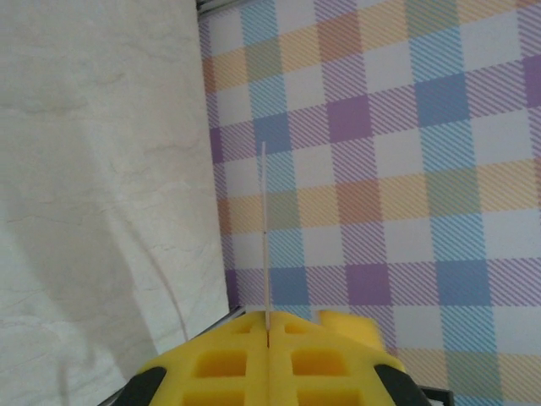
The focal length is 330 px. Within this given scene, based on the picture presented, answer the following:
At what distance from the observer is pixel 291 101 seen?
2.459ft

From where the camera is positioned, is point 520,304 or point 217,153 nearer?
point 520,304

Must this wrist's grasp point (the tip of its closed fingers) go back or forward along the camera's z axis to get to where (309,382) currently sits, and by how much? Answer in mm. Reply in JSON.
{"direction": "back", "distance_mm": 34}

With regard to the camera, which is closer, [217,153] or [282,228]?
[282,228]

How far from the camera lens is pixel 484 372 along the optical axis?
624 millimetres

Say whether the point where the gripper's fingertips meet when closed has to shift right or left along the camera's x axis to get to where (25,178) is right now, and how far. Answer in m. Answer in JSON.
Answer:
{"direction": "left", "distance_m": 0.269}

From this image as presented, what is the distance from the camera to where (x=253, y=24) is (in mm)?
774

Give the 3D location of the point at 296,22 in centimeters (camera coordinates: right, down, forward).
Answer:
(6.8, -40.5, 73.6)

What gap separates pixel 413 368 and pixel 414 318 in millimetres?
105

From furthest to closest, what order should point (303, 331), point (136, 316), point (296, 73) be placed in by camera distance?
point (296, 73), point (136, 316), point (303, 331)

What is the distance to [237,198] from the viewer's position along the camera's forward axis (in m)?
0.808

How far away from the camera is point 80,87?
44.4 cm

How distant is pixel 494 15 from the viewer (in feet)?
1.956

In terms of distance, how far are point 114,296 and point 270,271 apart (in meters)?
0.393

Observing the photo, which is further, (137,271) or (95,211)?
(137,271)

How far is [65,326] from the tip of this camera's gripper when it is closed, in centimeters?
39.9

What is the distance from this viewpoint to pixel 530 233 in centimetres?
58.8

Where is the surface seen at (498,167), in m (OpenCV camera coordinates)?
(0.427, -0.067, 0.604)

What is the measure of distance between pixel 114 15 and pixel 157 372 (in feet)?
1.967

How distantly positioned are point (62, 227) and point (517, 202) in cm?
73.0

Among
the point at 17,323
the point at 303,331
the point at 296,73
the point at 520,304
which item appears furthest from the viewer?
the point at 296,73

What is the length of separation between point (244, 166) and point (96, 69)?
0.392 m

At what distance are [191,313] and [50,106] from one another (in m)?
0.407

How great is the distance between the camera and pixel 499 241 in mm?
607

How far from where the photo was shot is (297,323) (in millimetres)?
80

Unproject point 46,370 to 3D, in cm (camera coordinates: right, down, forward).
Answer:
(-24.5, 18.5, 36.6)

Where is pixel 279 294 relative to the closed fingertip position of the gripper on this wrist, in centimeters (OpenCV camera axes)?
(3.1, 17.7, 68.4)
